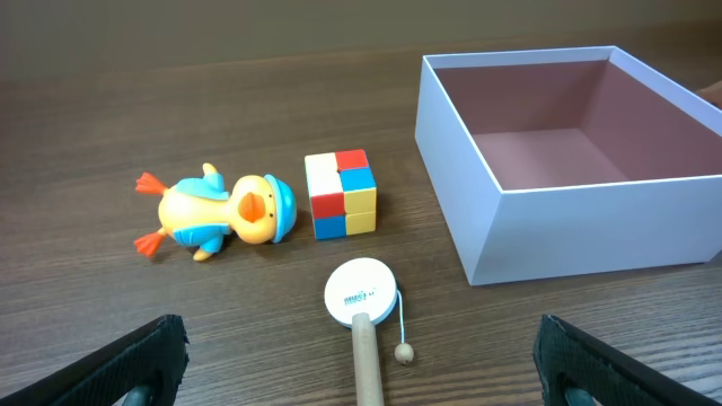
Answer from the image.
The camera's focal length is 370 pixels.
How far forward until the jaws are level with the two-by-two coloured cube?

Approximately 19.1 cm

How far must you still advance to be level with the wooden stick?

Approximately 10.2 cm

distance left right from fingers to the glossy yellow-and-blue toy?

Left by 11.6 cm

